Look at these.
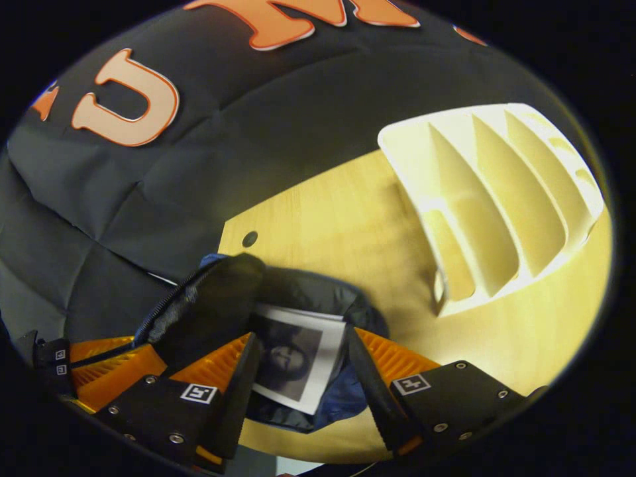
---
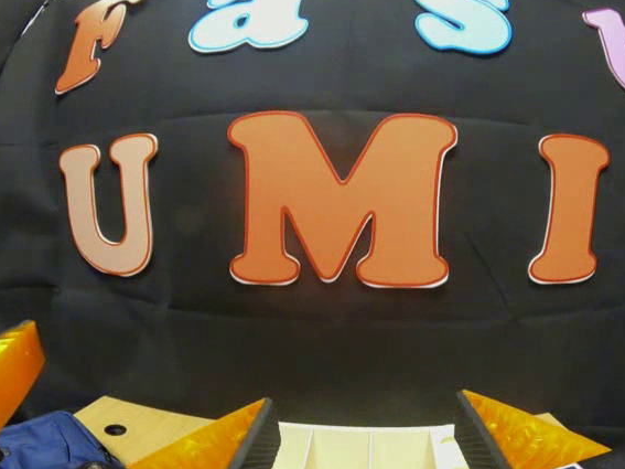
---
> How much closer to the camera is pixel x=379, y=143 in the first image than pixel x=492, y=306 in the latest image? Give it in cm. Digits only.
28
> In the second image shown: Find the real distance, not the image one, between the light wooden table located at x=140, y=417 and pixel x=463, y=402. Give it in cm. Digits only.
80
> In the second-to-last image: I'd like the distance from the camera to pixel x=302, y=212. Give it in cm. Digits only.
52
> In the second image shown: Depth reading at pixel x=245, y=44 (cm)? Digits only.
54
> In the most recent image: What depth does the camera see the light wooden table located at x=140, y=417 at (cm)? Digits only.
64
